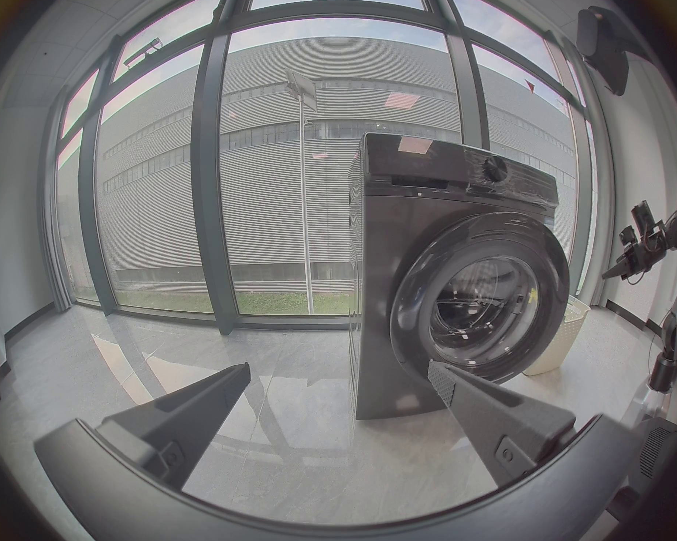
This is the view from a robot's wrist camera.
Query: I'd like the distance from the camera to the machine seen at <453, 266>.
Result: The machine seen at <453, 266> sits about 342mm away.
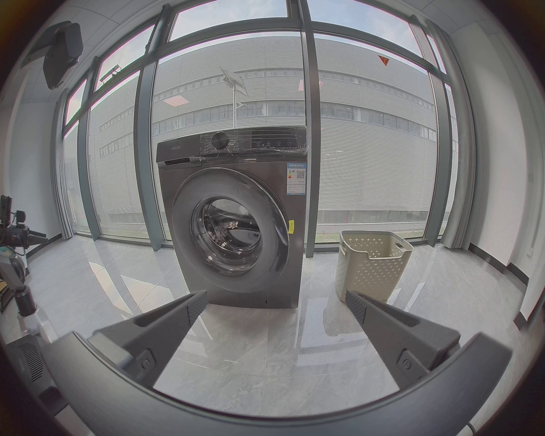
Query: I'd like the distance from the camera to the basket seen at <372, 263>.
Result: The basket seen at <372, 263> sits about 591mm away.
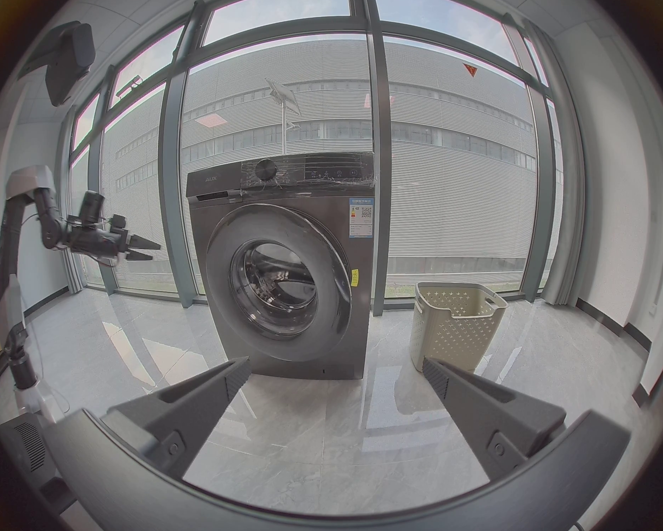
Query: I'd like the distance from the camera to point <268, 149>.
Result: Point <268, 149> sits about 1001mm away.
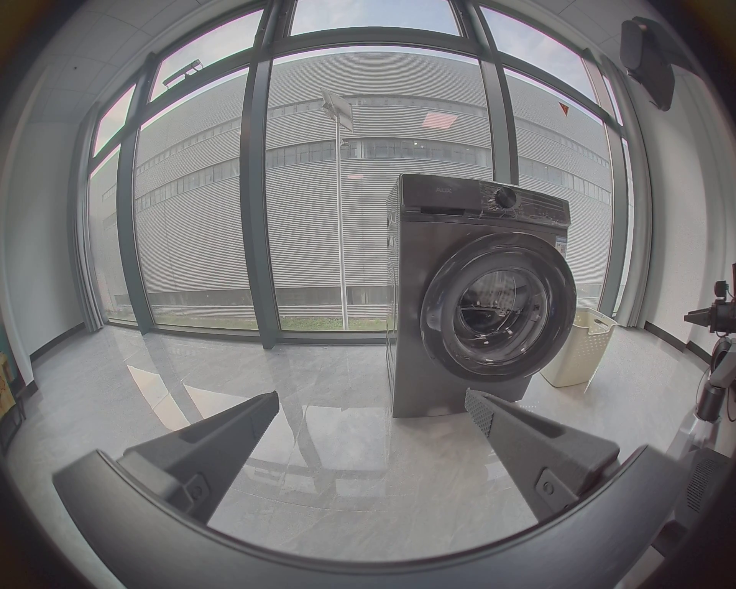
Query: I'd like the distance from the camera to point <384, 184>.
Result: Point <384, 184> sits about 1016mm away.
